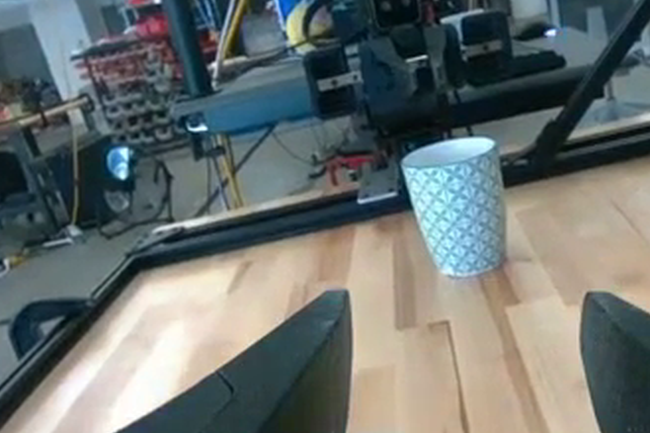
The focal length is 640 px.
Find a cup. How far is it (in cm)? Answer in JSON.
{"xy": [451, 169], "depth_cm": 49.5}
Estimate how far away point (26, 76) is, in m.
3.73
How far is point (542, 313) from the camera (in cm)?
44.3
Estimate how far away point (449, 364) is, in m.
0.41
